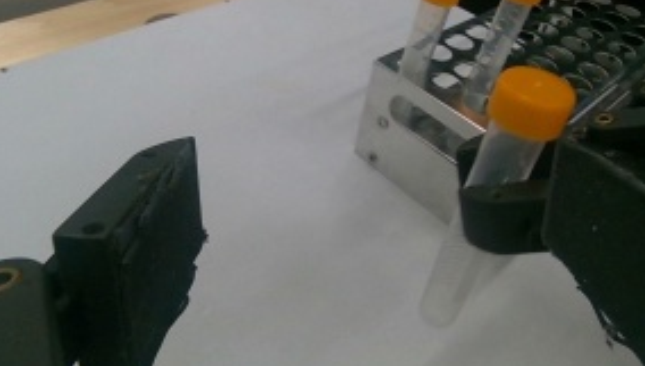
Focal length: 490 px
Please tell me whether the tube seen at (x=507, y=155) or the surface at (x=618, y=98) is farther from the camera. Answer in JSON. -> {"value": "surface at (x=618, y=98)"}
